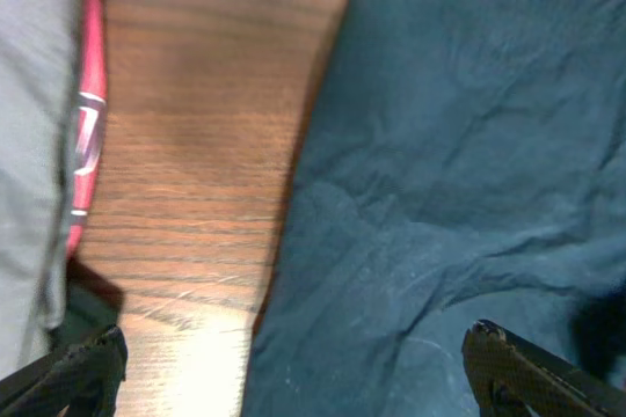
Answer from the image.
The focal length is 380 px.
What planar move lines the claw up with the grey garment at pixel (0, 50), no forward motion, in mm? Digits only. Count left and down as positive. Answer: (153, -61)
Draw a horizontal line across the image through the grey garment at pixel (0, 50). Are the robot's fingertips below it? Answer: yes
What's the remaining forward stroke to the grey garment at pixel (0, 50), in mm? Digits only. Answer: 139
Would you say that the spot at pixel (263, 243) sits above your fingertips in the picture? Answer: yes
